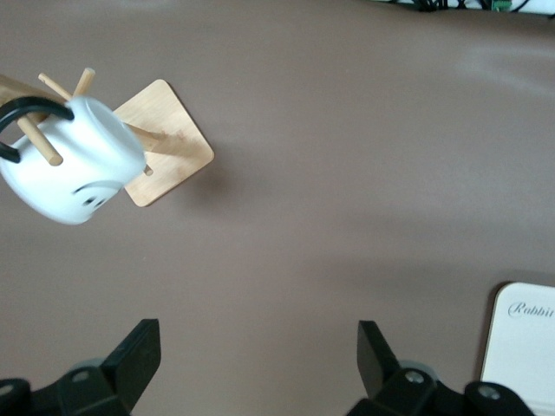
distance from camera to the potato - potato not visible
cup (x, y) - (x=73, y=165)
